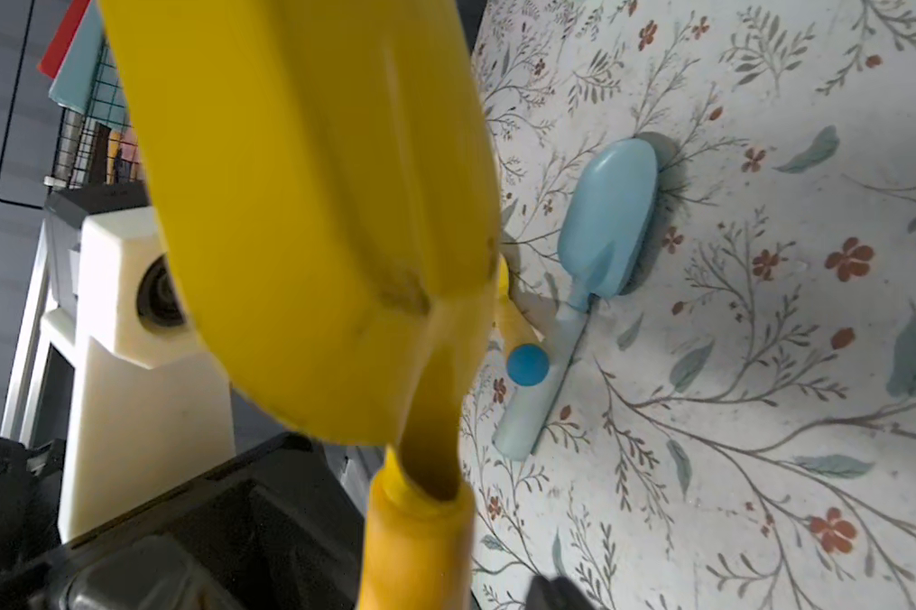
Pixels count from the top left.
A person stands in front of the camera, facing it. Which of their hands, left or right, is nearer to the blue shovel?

left

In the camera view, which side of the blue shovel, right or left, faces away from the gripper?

right

